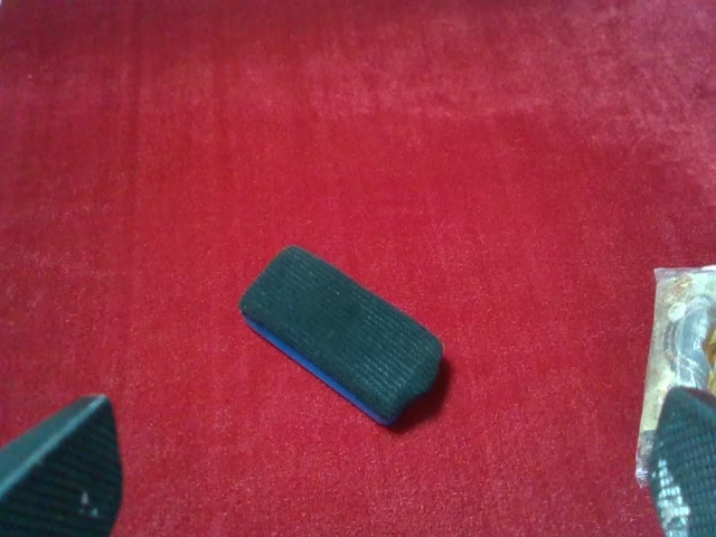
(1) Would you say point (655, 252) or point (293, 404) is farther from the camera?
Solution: Comparing point (293, 404) and point (655, 252), the more distant object is point (655, 252).
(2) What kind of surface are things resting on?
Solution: They are resting on a red, velvety fabric surface.
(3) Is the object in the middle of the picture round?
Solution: No, it's a rectangular block.
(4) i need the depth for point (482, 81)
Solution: The camera sees point (482, 81) at a depth of 520 mm.
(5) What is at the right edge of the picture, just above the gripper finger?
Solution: It is a clear plastic packet, only partly in view, with something inside it.
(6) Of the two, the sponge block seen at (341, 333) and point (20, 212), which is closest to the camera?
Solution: Out of the sponge block seen at (341, 333) and point (20, 212), closest to the camera is the sponge block seen at (341, 333).
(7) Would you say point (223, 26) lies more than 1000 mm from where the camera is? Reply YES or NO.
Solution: NO
